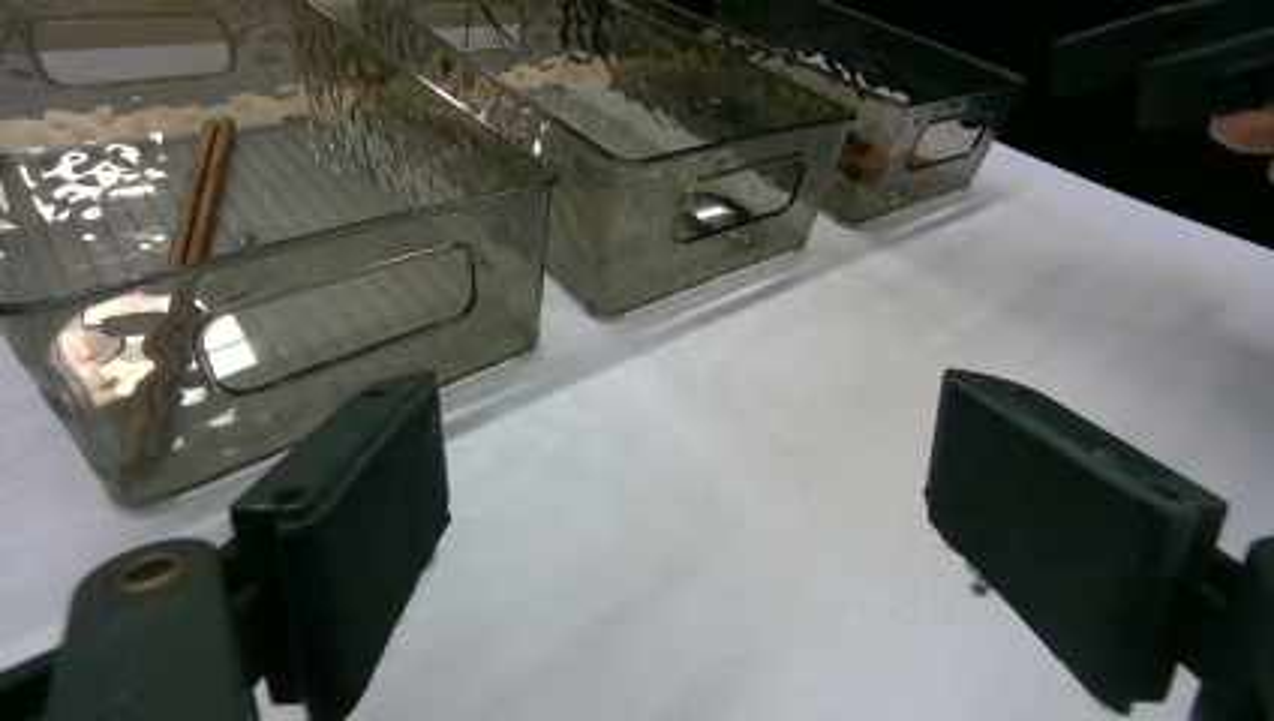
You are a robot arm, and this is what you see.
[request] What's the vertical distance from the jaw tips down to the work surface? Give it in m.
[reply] 0.102
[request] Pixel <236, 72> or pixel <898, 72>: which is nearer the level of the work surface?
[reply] pixel <236, 72>
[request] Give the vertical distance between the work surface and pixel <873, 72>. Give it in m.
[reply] 0.046
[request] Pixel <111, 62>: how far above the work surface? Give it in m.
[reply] 0.039
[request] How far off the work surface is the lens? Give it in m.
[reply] 0.179
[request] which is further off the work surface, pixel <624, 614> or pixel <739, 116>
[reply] pixel <739, 116>
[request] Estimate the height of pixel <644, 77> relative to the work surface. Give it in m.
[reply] 0.039
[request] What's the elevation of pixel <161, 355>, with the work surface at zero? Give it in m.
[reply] 0.053
